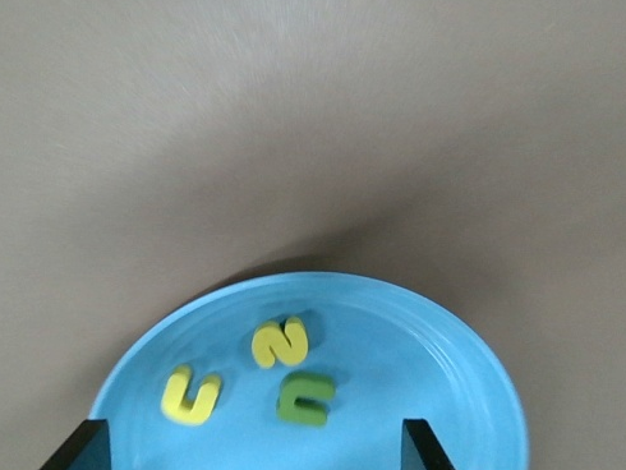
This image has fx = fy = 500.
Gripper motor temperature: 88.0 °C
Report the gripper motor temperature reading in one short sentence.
The gripper motor temperature is 88.0 °C.

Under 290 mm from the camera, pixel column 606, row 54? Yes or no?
yes

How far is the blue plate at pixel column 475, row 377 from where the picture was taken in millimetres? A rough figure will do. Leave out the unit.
224

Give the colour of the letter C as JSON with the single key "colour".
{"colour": "green"}

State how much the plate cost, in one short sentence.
I can't tell the plate's price from the photo.

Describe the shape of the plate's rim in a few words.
Round and curved

